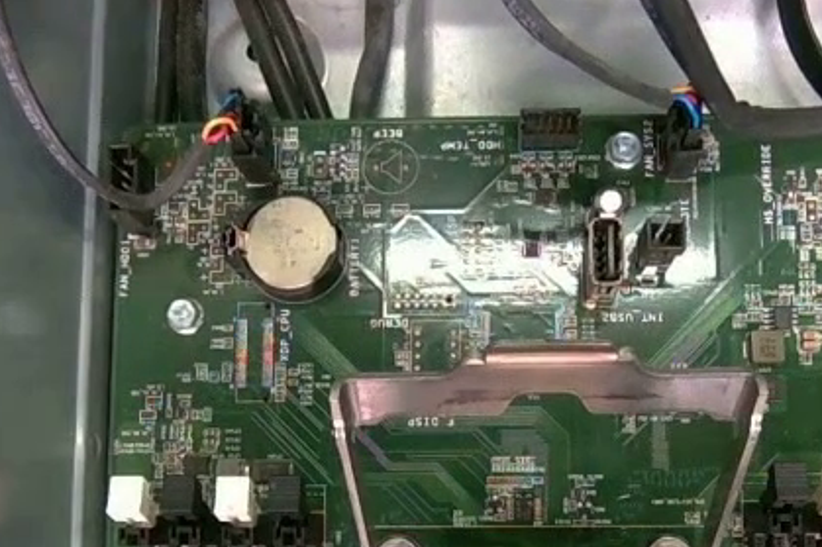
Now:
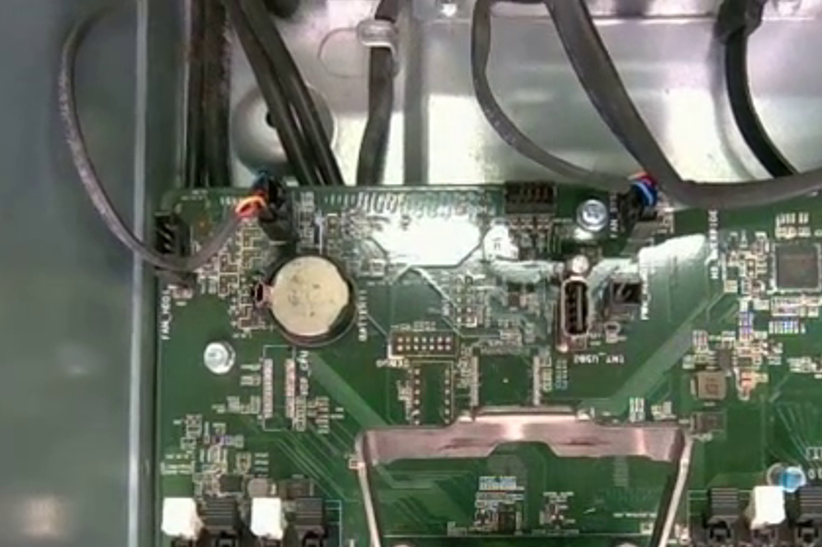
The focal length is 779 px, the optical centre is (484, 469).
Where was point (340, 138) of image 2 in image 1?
[331, 76]
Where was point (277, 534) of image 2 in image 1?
[246, 520]
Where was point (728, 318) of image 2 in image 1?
[786, 270]
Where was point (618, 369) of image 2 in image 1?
[656, 329]
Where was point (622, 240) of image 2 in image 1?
[659, 180]
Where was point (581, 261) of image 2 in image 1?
[613, 197]
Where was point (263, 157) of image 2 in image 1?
[244, 97]
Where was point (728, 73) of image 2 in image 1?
out of view
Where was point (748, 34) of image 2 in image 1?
out of view
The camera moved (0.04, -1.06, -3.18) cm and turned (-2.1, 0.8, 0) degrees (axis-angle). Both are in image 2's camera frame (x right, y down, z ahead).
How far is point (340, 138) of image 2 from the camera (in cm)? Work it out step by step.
In image 1: (331, 76)
Lens distortion: small
Without the rotation = (331, 76) rotated by (2.1, -0.8, 0) degrees = (317, 38)
Shift in y = 38 - 138 = -100 px
Pixels from centre = 38 - 469 = -431 px
Depth = (focal length * move down - pixels from centre * move ahead) / shift = (779 * (-1.06) - (-431) * (-3.18)) / (-100) = (-825.74 - 1370.58) / (-100) = -2196.32 / (-100) = 22.0 cm
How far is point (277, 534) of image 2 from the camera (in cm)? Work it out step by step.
In image 1: (246, 520)
Lens distortion: small
Without the rotation = (246, 520) rotated by (2.1, -0.8, 0) degrees = (234, 492)
Shift in x = 234 - 277 = -43 px
Pixels from centre = 234 - 484 = -250 px
Depth = (focal length * move right - pixels from centre * move ahead) / shift = (779 * 0.04 - (-250) * (-3.18)) / (-43) = (31.16 - 795) / (-43) = -763.84 / (-43) = 17.8 cm
